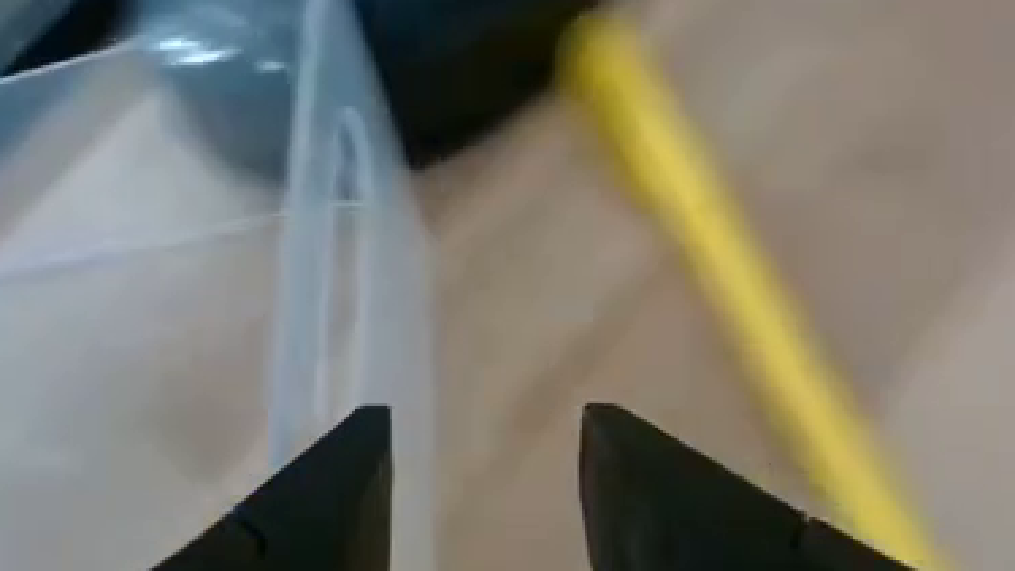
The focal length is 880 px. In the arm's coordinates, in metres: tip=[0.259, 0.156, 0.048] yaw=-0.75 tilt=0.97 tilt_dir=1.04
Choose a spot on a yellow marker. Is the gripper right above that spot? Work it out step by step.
Yellow marker: pixel (732, 290)
Going straight down, the gripper lands at: (529, 559)
Gap right in the image ≈ 0.041 m
Gap up in the image ≈ 0.045 m
Image right, in the arm's axes = (cos(yaw), sin(yaw)) = (cos(-0.75), sin(-0.75)) = (0.732, -0.682)
Image up, in the arm's axes = (-sin(yaw), cos(yaw)) = (0.682, 0.732)
Move = gap right × image right + gap up × image up = 0.041 × (0.732, -0.682) + 0.045 × (0.682, 0.732) = (0.061, 0.005) m
Goal = tip + move = (0.259, 0.156) + (0.061, 0.005) = (0.320, 0.161) m
Length of the move = √(0.061² + 0.005²) = 0.061 m
Lined up (within 0.02 m)? 0.061 ≥ 0.02, so no
